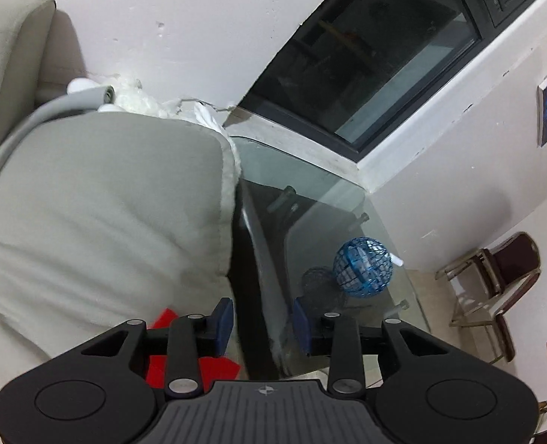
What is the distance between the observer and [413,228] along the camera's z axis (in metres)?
1.19

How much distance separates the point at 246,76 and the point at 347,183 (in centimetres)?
42.0

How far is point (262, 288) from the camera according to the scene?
388 millimetres

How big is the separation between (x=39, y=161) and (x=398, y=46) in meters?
0.75

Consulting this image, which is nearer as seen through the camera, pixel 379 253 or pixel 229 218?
pixel 229 218

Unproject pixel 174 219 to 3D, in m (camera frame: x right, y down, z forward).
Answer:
(-0.090, -0.003, 0.245)

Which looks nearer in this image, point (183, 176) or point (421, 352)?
point (421, 352)

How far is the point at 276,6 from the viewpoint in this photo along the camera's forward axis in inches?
12.75

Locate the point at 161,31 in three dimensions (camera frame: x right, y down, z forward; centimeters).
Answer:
(-15.6, -27.3, 30.6)

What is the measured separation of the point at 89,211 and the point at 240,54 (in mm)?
328

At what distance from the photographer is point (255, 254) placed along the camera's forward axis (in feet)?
1.35

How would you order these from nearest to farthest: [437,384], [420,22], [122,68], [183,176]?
[437,384] < [183,176] < [122,68] < [420,22]

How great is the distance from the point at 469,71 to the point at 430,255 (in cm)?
135.0

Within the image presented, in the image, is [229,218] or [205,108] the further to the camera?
[205,108]

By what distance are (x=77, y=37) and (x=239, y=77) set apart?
0.27m

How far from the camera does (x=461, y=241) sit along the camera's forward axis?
164.8 cm

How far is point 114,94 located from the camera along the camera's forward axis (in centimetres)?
28.6

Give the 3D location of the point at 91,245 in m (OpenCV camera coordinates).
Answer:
(-0.145, 0.018, 0.189)

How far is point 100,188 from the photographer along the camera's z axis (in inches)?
8.33

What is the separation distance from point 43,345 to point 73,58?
1.254 ft

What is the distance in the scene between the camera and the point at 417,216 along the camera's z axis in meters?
1.08

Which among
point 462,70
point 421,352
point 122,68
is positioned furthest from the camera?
point 462,70

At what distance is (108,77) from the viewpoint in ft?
1.05
